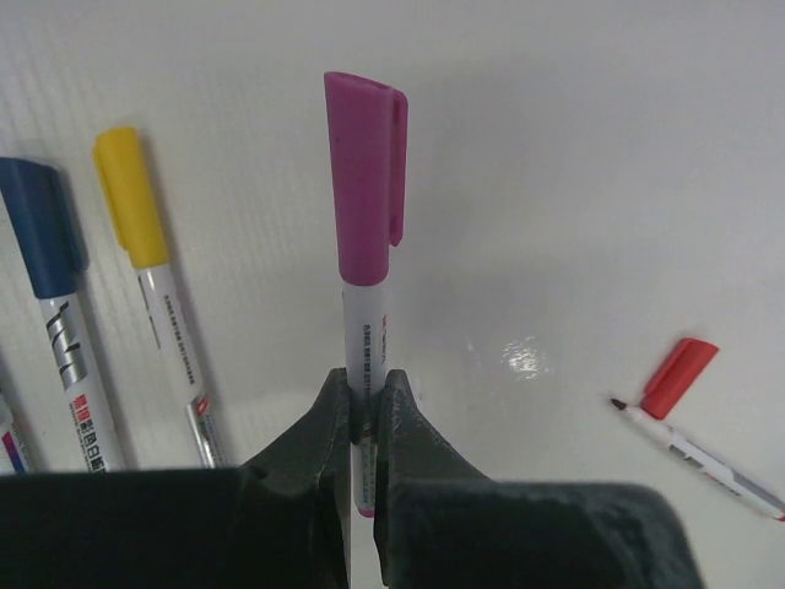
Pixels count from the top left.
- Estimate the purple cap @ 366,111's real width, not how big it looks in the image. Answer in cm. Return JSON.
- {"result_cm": 1.3}
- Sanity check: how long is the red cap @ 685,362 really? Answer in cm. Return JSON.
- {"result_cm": 4.0}
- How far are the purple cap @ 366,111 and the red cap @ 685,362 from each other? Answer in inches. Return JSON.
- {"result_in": 7.8}
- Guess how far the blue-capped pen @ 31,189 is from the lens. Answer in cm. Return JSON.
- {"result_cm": 13.6}
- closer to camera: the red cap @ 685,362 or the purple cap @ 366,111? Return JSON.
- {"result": "purple cap"}
